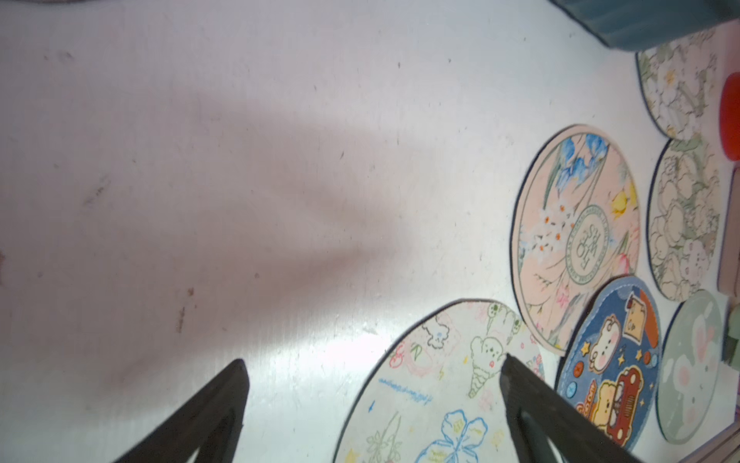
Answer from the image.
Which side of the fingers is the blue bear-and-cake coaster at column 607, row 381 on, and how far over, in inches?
Best guess: 8.8 inches right.

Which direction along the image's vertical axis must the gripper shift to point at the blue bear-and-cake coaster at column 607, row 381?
Shift down, then it points at the blue bear-and-cake coaster at column 607, row 381.

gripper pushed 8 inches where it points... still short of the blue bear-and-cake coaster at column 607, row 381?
No.

